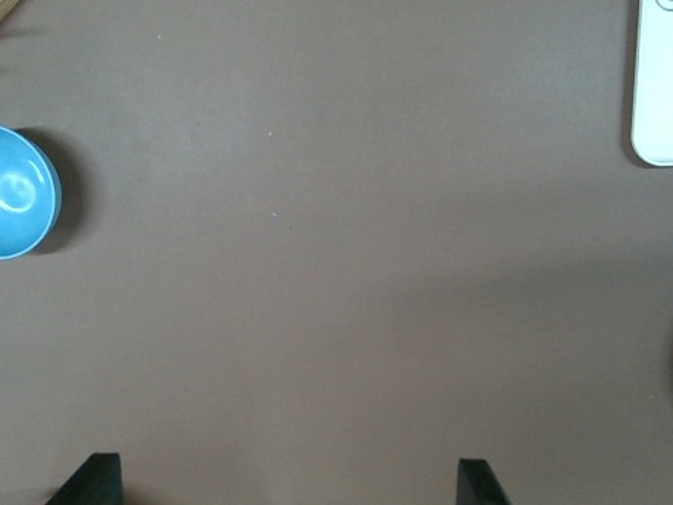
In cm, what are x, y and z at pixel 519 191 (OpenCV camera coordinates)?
(19.7, -6.5, 62.0)

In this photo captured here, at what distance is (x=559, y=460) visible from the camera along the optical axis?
2.192 feet

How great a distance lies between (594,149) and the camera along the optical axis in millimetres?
614

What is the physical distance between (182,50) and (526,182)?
1.276 ft

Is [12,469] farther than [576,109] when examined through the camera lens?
Yes

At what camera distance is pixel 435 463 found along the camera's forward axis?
667 millimetres

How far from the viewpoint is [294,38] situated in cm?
59.4

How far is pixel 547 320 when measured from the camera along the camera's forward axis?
64.2cm

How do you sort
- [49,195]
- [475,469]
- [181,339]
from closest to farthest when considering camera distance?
[475,469] → [49,195] → [181,339]

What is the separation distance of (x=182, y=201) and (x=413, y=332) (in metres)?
0.29

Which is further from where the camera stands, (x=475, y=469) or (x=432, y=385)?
(x=432, y=385)

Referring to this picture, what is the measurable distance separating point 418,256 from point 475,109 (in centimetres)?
16.6

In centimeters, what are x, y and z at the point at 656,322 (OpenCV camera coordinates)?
(36.1, 7.9, 64.3)

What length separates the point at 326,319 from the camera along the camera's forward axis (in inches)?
25.20

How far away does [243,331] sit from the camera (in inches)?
25.26

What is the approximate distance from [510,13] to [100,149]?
45.2 centimetres

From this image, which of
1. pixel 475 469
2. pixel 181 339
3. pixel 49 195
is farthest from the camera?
pixel 181 339

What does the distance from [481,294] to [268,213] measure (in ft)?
0.83

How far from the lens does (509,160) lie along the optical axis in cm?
61.5

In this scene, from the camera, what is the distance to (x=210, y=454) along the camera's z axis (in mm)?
665

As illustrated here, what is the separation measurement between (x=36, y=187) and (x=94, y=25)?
0.18m

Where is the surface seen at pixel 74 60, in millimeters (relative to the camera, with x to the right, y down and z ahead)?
(-275, -200, 596)

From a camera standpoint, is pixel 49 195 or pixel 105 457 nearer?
pixel 105 457
